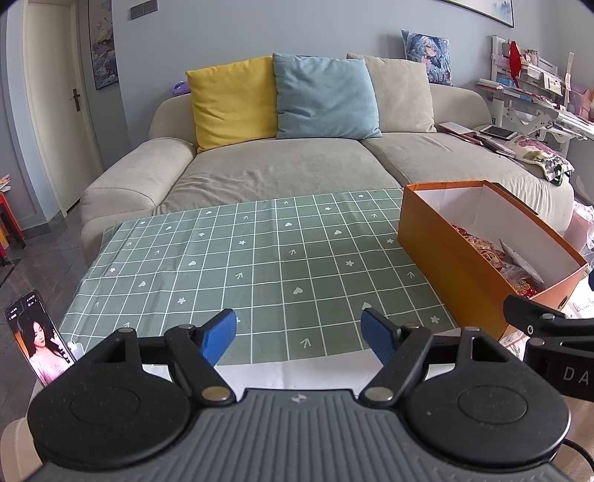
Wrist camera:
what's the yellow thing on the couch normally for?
Leaning on or decorating the sofa
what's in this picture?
A living room with cushions on a beige sofa, a table with a green checked cloth and an open orange box in front of it, and black robot hardware with blue-tipped jaws in the foreground.
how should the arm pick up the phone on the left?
Grip it gently by its side edges and avoid pressing on the screen.
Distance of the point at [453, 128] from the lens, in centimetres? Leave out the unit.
117.0
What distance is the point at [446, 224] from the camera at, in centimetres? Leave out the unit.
35.2
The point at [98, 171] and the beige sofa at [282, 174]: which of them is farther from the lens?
point at [98, 171]
